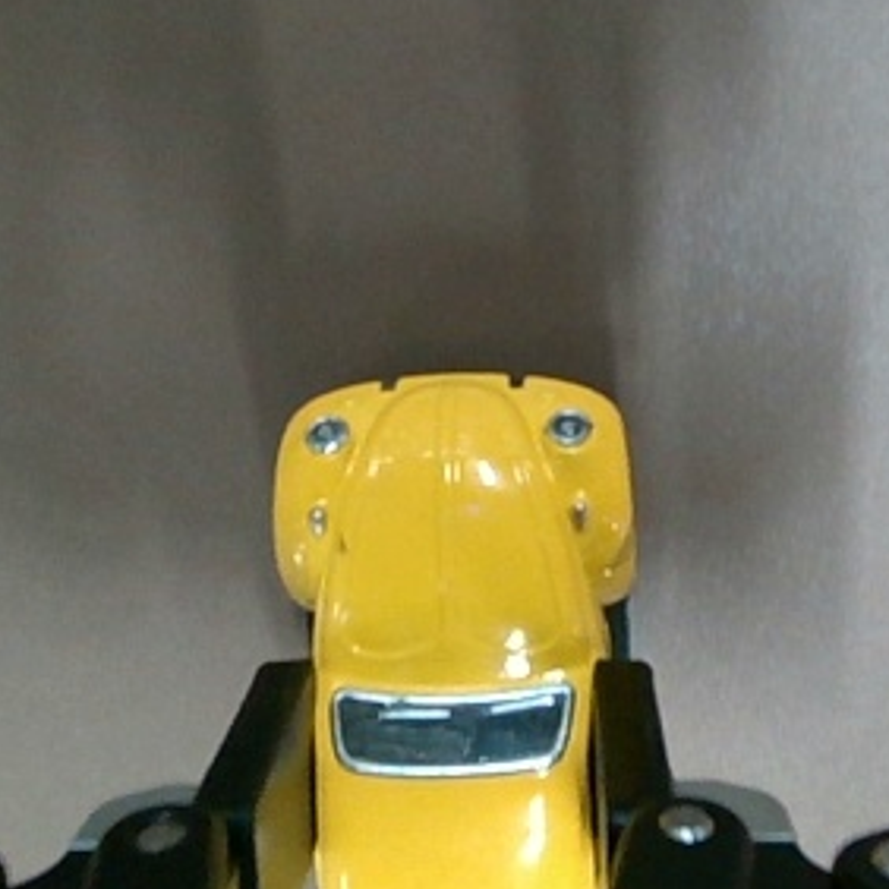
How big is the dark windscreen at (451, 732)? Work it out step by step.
Physical size ≈ 2.6 cm
Edges: (336, 736), (566, 729)
Size in pixels = √((566 - 336)² + (736 - 729)²) = 230 px
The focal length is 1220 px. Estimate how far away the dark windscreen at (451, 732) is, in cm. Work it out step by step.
Depth = focal length · physical size / size in pixels = 1220 · 2.6 / 230 = 13.8 cm
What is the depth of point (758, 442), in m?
0.17
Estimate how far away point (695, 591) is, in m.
0.17
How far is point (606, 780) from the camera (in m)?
0.13
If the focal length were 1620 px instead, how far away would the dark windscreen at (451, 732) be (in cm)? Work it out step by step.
Depth = focal length · physical size / size in pixels = 1620 · 2.6 / 230 = 18.3 cm
